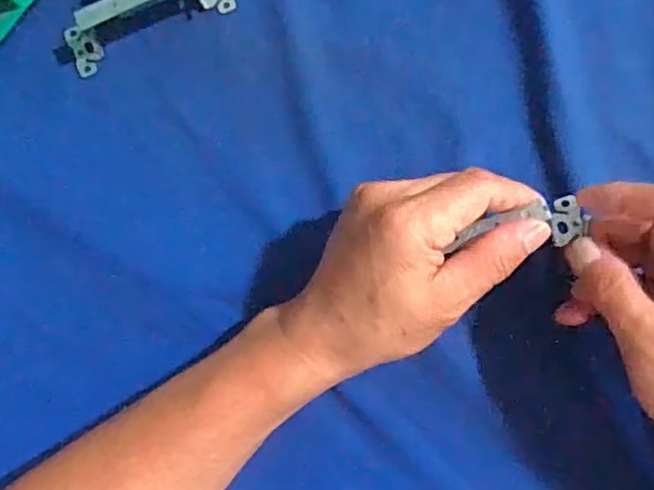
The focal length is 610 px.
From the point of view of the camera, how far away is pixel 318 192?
0.354m

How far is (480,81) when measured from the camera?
358 millimetres

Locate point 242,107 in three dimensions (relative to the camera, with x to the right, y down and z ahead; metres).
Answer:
(-0.050, -0.081, 0.365)

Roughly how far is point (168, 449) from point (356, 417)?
106 mm

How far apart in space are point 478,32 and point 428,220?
0.156 m

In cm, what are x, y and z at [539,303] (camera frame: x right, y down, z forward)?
(11.6, 3.2, 32.9)

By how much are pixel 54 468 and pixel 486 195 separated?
9.78 inches

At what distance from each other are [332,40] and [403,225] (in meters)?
0.157

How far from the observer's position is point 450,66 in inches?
14.28

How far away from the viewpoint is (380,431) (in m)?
0.338

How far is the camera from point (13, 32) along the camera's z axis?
15.24 inches

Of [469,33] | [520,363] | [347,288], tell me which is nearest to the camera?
[347,288]

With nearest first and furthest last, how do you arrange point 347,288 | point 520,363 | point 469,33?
1. point 347,288
2. point 520,363
3. point 469,33

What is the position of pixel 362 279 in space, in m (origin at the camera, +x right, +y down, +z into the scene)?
(0.016, 0.016, 0.276)

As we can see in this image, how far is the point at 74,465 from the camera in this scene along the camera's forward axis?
11.65 inches

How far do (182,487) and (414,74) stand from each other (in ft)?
0.858

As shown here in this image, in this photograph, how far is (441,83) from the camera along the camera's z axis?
36.3 centimetres

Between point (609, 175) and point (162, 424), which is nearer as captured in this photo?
point (162, 424)

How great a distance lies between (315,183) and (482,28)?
13.5cm

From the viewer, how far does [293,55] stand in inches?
14.51

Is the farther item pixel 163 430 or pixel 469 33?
pixel 469 33

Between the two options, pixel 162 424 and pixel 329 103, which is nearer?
pixel 162 424

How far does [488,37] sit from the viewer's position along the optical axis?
0.360 meters
